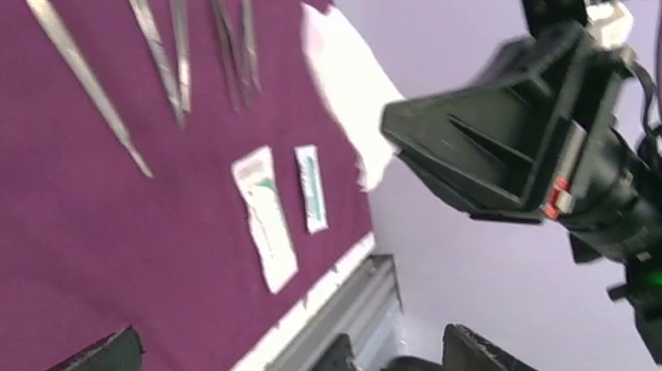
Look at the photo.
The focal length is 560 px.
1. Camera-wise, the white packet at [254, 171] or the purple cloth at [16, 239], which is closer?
The purple cloth.
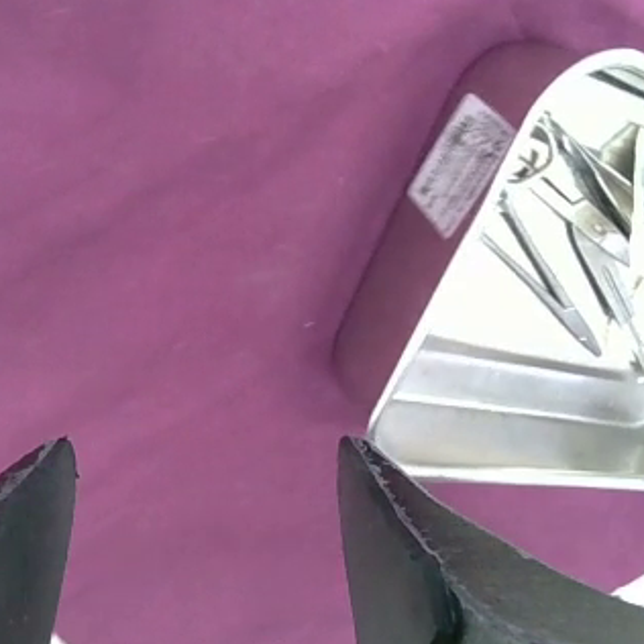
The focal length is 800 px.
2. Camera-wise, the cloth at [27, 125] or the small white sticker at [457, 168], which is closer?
The cloth.
